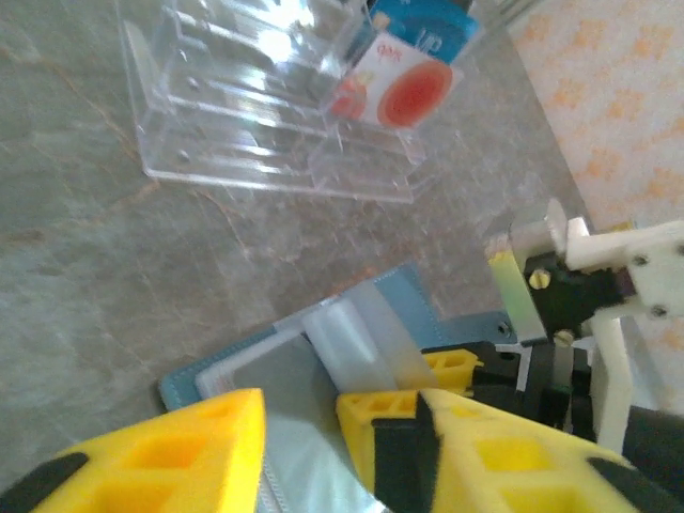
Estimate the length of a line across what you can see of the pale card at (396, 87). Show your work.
Actual span ~ 5.3 cm
Opposite edges: (378, 124), (417, 49)
Span in pixels = sqrt((417 - 378)**2 + (124 - 49)**2) = 85 px
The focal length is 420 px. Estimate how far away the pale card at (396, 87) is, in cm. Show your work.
Depth = focal length * actual span / span in pixels = 420 * 5.3 / 85 = 26.2 cm
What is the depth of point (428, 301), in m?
0.29
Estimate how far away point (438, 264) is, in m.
0.32
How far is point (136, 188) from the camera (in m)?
0.18
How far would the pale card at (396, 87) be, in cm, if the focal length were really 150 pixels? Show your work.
Depth = focal length * actual span / span in pixels = 150 * 5.3 / 85 = 9.4 cm
